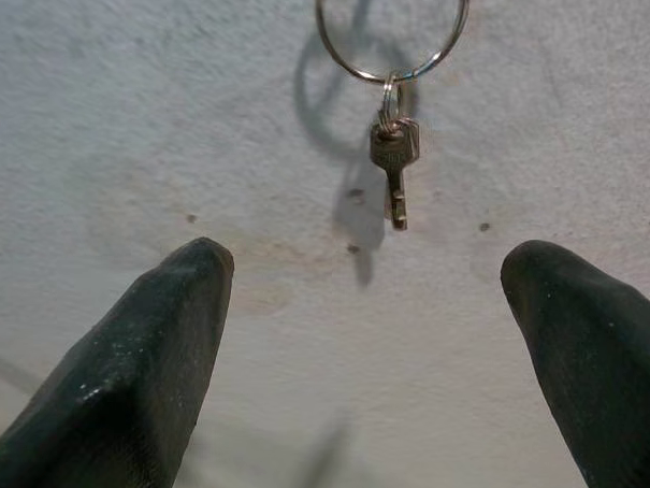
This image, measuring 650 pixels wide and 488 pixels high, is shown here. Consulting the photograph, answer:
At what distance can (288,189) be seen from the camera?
5.95 inches

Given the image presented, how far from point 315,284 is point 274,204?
41 millimetres

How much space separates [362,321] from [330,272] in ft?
0.102

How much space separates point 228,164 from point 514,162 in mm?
93

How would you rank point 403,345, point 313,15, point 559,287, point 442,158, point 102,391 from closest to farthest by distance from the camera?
point 102,391
point 559,287
point 313,15
point 442,158
point 403,345

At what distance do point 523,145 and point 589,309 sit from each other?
0.076 metres

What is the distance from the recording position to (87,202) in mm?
164

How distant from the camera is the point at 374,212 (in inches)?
6.02

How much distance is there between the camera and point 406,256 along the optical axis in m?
0.165

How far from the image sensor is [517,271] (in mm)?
98

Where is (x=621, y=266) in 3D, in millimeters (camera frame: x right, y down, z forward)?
(107, 8, 156)

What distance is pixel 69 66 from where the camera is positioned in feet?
0.428

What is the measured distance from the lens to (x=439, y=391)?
21.5 centimetres

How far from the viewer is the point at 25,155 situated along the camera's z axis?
0.153 meters

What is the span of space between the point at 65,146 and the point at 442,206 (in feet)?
0.429

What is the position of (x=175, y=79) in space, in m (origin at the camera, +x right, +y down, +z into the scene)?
(-0.045, -0.049, 0.130)

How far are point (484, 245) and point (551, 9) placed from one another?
7.7cm

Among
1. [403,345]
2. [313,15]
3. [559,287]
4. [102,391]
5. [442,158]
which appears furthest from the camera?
[403,345]

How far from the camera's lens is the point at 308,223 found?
16.0 centimetres

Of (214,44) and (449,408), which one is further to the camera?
(449,408)

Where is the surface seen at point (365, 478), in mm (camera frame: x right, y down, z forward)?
(26, 147, 276)

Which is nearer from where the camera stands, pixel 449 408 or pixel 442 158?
pixel 442 158

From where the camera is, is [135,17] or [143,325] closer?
[143,325]
